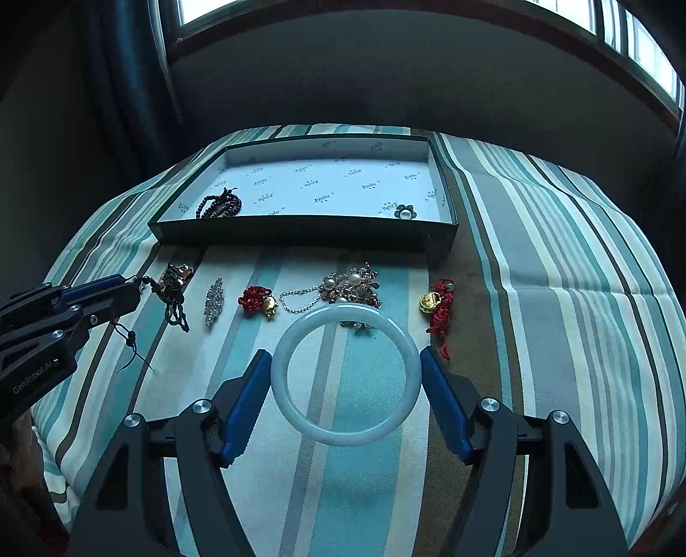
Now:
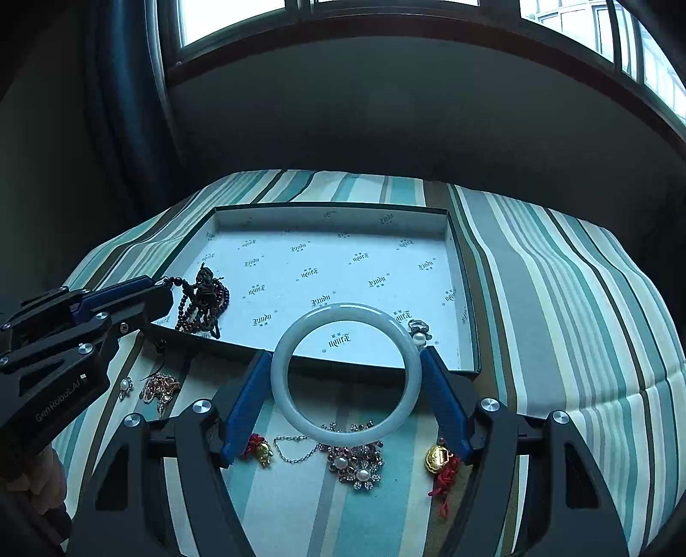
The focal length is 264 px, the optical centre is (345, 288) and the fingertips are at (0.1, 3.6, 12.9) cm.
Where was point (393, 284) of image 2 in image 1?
[383, 187]
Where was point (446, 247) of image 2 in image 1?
[429, 166]
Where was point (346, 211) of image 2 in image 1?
[342, 141]
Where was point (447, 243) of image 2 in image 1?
[429, 162]
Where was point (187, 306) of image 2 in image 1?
[204, 211]
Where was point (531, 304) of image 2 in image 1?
[508, 210]
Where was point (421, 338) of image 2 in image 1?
[407, 214]
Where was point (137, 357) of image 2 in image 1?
[152, 262]
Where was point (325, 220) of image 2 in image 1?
[324, 150]
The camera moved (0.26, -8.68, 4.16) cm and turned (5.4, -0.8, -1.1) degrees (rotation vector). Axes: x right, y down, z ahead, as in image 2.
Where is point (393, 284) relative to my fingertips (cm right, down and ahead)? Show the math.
In image 1: (383, 187)
Lens distortion: too large to triangulate
Depth by eye ~ 26.4 cm
Right of the camera = (x - centre x) * depth / focal length = (393 - 345) * 26.4 / 264 = 4.8 cm
Down from the camera = (y - centre y) * depth / focal length = (284 - 288) * 26.4 / 264 = -0.4 cm
Offset = (right, down, depth) - fingertips = (4.8, -0.4, 26.4) - (0.1, 3.6, 12.9) = (4.7, -4.0, 13.5) cm
Would the fingertips close on that exact spot? no
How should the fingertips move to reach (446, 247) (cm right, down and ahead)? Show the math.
In image 1: (429, 166)
Lens distortion: too large to triangulate
Depth by eye ~ 29.5 cm
Right of the camera ~ 12.0 cm
Down from the camera ~ -4.8 cm
Offset = (right, down, depth) - fingertips = (12.0, -4.8, 29.5) - (0.1, 3.6, 12.9) = (11.9, -8.4, 16.6) cm
Would the fingertips close on that exact spot? no
